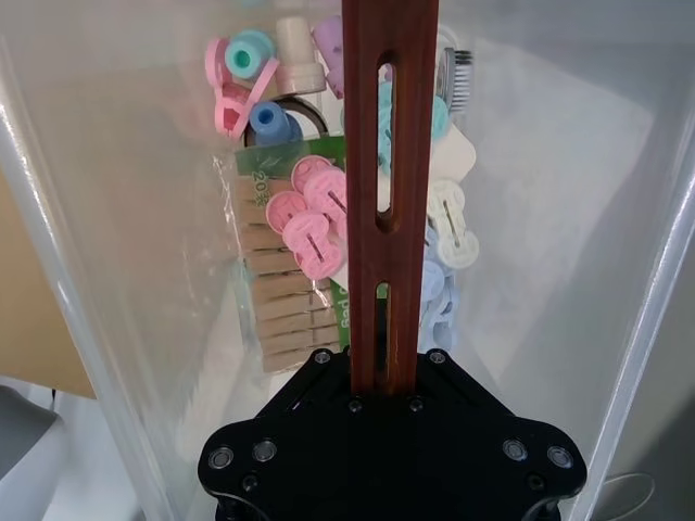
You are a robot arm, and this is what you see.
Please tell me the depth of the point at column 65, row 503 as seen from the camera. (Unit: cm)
63.7 cm
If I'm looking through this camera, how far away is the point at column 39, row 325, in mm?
439 mm
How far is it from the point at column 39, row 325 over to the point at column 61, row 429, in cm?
16.2 cm
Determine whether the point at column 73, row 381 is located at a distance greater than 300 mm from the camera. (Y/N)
Y
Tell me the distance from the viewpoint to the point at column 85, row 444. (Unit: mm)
640 mm
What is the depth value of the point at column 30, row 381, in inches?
18.2 in
